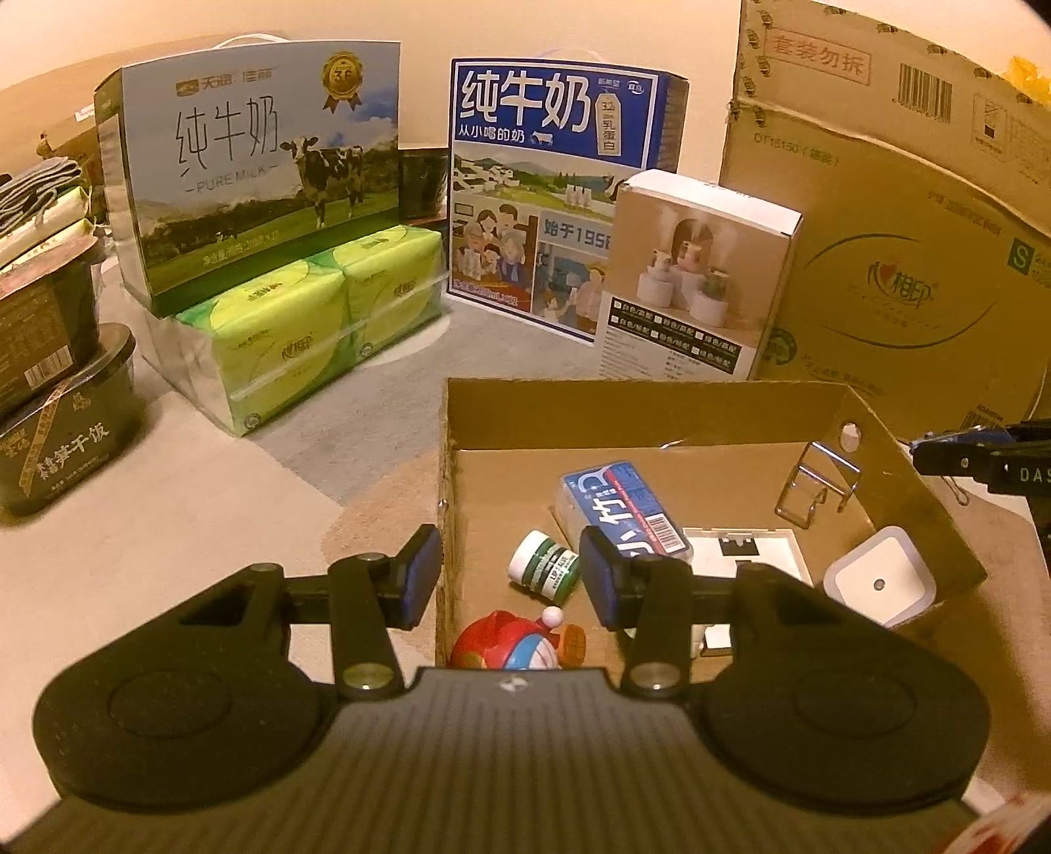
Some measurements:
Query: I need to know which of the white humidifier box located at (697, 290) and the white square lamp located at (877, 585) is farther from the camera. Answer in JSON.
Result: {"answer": "white humidifier box"}
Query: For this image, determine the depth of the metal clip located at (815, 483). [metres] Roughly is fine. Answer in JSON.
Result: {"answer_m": 0.34}
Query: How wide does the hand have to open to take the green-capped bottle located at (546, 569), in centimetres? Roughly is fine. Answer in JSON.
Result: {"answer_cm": 4}
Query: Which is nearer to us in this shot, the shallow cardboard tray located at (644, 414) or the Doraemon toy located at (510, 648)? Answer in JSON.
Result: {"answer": "Doraemon toy"}
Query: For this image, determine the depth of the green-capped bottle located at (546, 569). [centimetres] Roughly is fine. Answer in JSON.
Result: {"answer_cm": 24}
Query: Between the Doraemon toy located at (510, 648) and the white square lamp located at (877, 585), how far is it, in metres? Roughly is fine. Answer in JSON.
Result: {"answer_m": 0.22}
